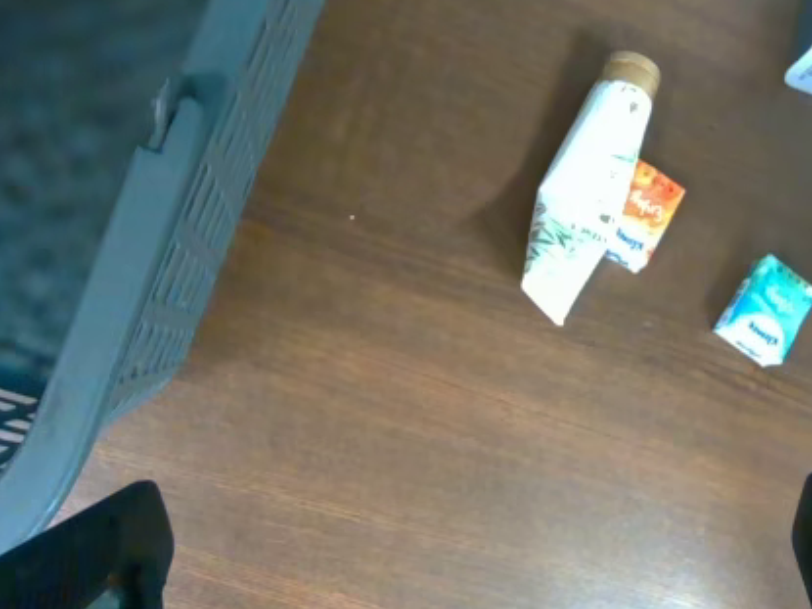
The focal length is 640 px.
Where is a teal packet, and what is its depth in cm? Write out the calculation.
Pixel: (766, 314)
Edge pixels: (743, 350), (794, 274)
Size in pixels = √((794 - 743)² + (350 - 274)²) = 92 px
True size ≈ 7.5 cm
Distance = focal length · true size / size in pixels = 640 · 7.5 / 92 = 52.2 cm
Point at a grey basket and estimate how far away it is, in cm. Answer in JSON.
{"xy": [44, 232], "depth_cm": 41.4}
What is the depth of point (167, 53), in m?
0.447
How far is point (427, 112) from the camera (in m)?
0.494
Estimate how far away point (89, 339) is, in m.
0.200
